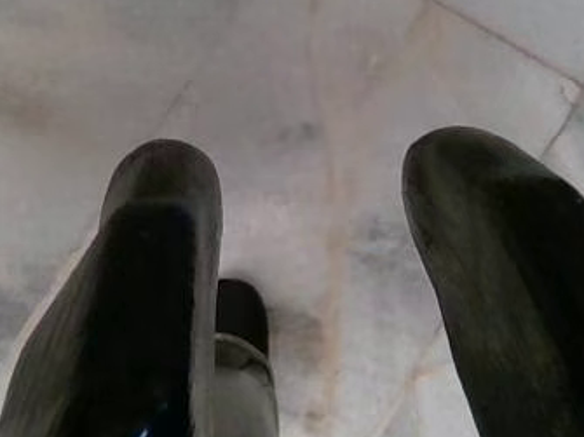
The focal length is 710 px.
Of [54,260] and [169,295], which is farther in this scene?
[54,260]

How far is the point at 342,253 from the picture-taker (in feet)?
2.104

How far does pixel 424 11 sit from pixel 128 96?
286 millimetres

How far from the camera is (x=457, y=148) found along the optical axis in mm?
93

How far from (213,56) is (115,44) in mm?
92

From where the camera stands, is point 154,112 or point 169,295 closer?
point 169,295

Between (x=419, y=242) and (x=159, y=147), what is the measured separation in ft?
0.126

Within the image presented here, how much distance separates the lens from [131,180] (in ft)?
0.276

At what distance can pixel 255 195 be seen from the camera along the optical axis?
640 millimetres

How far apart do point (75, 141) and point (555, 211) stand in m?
0.606

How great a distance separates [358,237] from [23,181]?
309 mm

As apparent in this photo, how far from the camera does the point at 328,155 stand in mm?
643

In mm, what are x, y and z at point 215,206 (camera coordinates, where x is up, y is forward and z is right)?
(2, 91, -10)

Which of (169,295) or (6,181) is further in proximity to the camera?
(6,181)

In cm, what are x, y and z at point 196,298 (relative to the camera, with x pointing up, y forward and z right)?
(-0.7, 6.7, -0.9)

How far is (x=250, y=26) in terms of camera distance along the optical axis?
0.643 metres

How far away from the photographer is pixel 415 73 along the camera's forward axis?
64.9 centimetres

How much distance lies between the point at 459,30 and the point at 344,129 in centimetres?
14.2

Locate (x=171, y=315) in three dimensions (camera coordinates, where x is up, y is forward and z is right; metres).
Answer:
(-0.009, 0.063, -0.011)

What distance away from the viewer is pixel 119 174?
9.0cm

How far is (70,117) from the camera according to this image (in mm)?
632
